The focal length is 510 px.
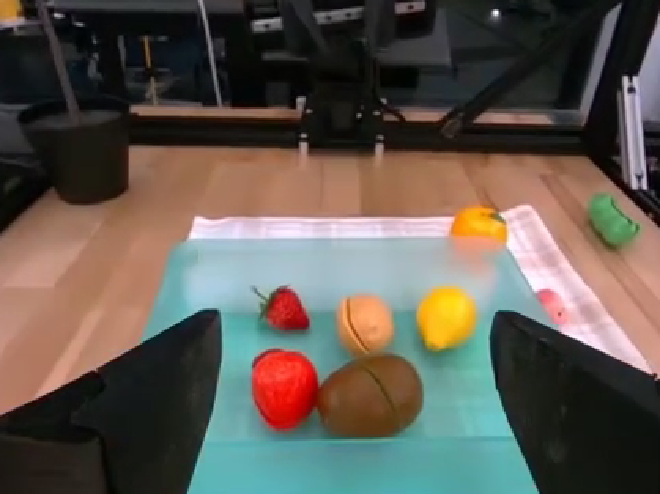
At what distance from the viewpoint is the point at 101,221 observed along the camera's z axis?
1.804 feet

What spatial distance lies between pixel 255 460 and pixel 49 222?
419 millimetres

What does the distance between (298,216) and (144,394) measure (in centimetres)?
50.6

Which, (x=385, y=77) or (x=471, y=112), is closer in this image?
(x=471, y=112)

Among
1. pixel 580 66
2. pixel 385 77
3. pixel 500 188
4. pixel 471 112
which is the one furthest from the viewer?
pixel 580 66

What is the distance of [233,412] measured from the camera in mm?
336

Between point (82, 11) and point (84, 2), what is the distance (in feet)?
0.096

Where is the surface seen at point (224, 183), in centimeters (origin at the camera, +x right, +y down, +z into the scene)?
(-13.4, -8.1, 64.0)

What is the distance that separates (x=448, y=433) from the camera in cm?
32.9

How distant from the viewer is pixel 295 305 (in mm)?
395

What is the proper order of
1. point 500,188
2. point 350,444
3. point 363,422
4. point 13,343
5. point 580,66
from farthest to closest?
point 580,66 → point 500,188 → point 13,343 → point 363,422 → point 350,444

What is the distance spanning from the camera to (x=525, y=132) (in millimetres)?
763

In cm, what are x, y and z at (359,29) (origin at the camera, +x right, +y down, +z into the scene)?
(3.0, -22.2, 51.8)

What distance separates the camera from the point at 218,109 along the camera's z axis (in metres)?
0.854

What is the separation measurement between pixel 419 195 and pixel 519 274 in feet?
0.883

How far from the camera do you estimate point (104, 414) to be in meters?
0.063

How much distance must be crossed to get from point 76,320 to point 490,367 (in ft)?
1.087

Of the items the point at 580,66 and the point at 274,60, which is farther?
the point at 580,66

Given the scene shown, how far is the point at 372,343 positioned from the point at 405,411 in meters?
0.067

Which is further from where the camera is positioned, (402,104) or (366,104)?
(402,104)

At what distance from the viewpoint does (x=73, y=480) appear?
0.054 m

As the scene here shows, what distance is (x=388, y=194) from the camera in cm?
62.6

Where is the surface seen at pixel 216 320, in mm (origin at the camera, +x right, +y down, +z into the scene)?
(-23, 15, 104)
